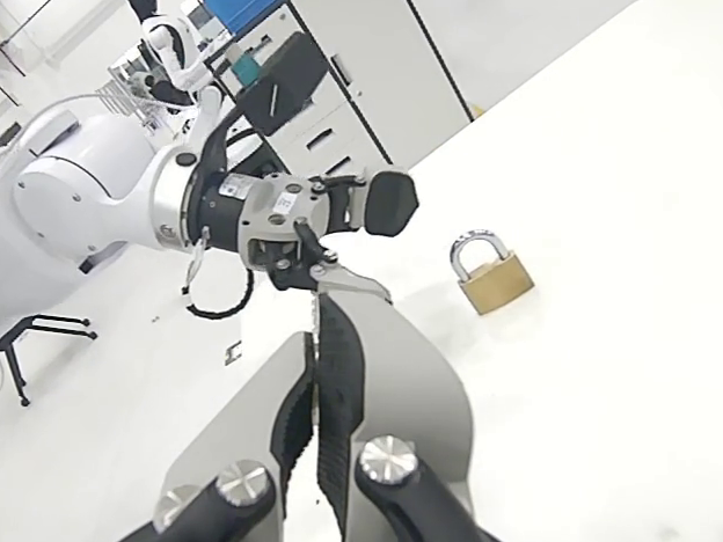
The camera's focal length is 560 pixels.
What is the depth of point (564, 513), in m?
0.266
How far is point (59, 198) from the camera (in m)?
0.393
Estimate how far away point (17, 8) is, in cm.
564.4
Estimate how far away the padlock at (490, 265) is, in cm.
36.7
